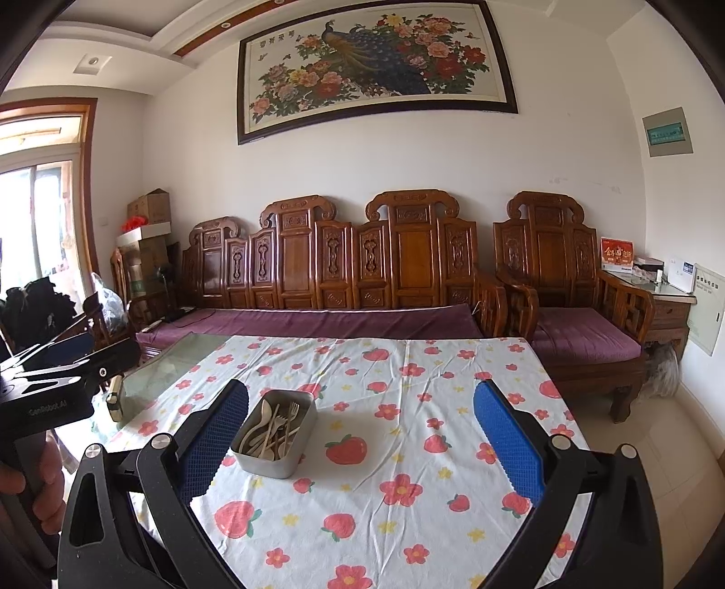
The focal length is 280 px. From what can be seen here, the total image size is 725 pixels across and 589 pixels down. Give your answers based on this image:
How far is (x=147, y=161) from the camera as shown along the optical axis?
179.0 centimetres

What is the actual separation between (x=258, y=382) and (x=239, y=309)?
3.812 feet

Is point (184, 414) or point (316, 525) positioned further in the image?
point (184, 414)

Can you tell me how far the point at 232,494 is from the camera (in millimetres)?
372

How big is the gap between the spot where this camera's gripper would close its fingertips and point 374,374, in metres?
0.632

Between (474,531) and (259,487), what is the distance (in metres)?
0.365

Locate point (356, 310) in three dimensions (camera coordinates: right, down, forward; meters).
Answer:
(-0.023, 0.026, 1.567)

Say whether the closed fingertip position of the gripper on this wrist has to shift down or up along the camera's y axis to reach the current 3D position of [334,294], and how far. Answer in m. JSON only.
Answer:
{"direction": "up", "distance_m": 0.102}

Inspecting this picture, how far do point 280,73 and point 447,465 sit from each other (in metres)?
2.198

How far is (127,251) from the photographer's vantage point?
1.581 meters

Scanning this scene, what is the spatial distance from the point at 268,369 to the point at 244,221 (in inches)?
53.05

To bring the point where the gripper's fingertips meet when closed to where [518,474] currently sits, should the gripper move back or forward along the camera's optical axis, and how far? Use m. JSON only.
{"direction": "back", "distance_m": 0.059}

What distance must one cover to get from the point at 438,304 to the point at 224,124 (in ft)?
6.443

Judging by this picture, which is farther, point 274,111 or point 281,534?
point 274,111

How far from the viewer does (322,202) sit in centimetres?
157.2

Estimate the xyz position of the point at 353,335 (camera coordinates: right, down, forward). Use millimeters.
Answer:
(-32, 133, 1230)

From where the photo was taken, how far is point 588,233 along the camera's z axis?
1.210 metres

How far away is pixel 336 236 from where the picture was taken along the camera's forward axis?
159.1cm

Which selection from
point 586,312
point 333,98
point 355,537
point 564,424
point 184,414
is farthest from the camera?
point 333,98

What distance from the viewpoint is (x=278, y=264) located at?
1.697m

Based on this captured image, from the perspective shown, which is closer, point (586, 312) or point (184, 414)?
point (184, 414)

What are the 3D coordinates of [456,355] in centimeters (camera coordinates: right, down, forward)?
(28.6, 14.7, 79.0)

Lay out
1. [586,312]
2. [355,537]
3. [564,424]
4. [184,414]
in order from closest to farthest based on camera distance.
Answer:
[355,537], [564,424], [184,414], [586,312]

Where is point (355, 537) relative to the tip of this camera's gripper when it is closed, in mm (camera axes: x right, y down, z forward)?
(-9, 303, 176)

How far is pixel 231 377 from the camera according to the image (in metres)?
0.761

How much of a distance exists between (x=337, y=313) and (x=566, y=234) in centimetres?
141.4

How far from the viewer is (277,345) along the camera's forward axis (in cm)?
95.2
